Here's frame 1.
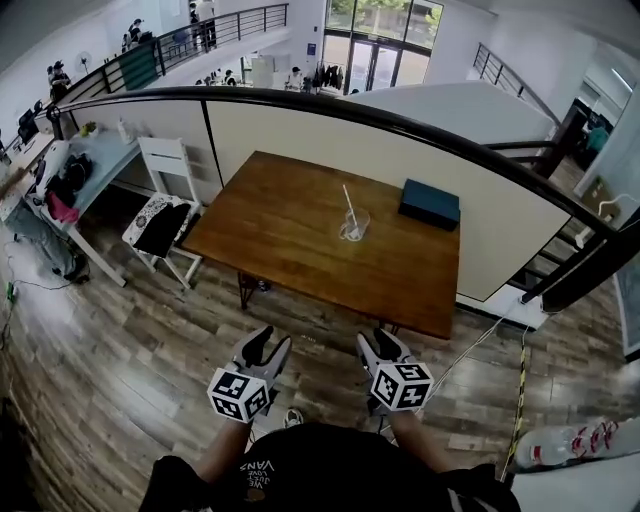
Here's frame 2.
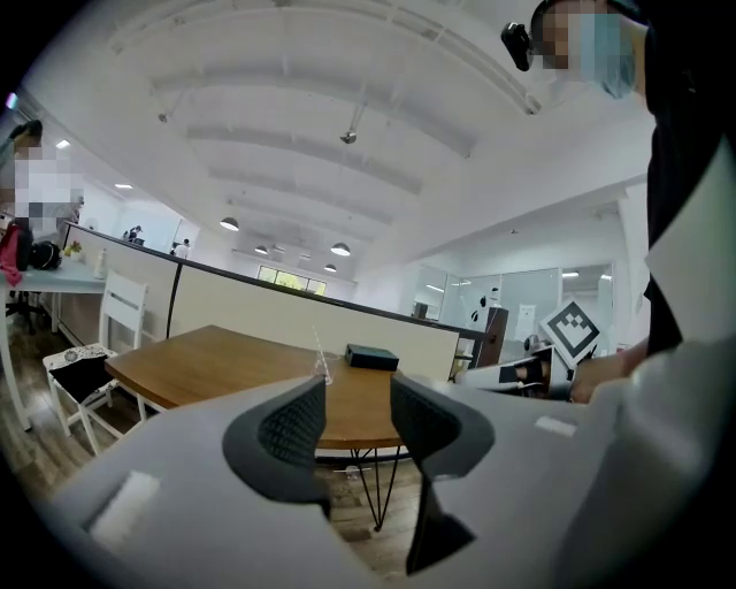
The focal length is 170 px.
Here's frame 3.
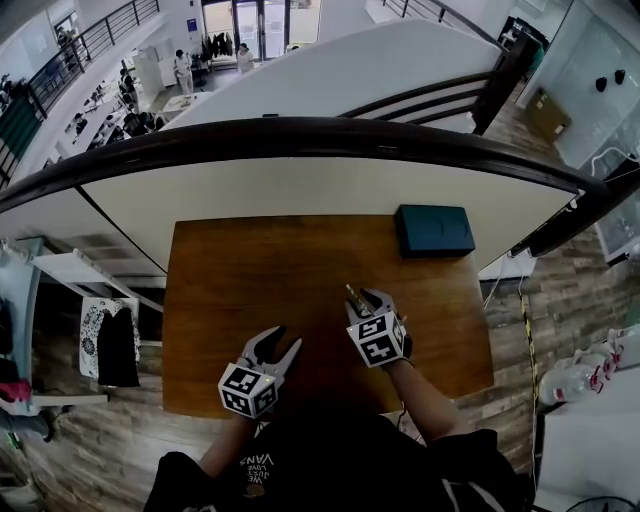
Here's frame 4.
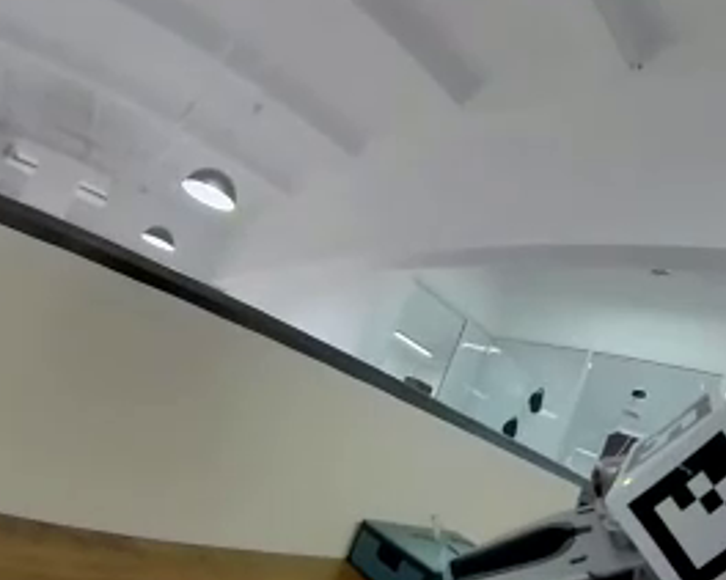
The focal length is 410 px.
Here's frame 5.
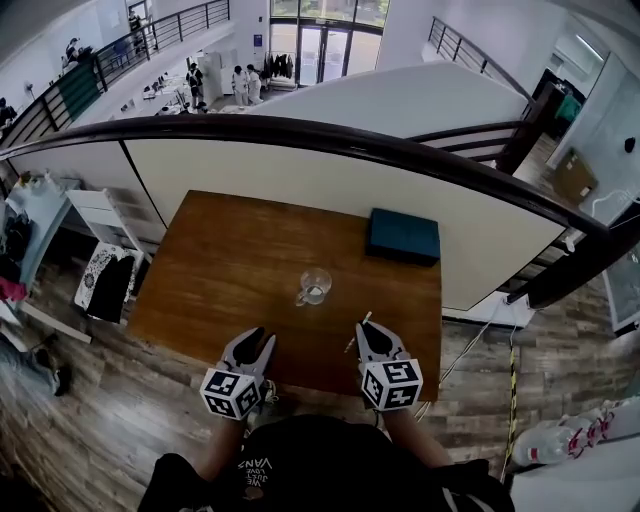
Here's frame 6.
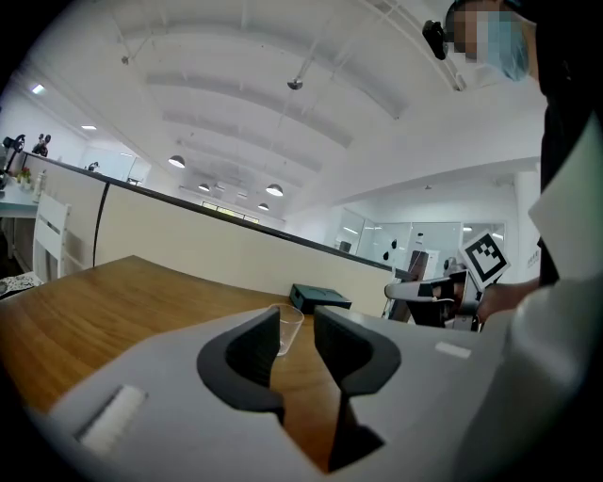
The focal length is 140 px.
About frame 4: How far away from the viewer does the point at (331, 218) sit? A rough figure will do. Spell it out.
four hundred fifty-three centimetres

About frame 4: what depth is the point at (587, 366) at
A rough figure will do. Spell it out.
three hundred eighty-five centimetres

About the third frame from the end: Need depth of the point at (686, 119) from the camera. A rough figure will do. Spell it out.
one hundred ninety-one centimetres

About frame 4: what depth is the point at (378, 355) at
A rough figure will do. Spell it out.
three hundred eighty-six centimetres

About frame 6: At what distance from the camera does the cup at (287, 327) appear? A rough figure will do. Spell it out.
twenty-six centimetres

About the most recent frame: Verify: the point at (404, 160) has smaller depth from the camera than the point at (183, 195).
yes

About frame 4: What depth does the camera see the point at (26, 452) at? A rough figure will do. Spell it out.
thirty-one centimetres

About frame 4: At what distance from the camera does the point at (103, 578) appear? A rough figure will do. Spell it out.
twenty-six centimetres

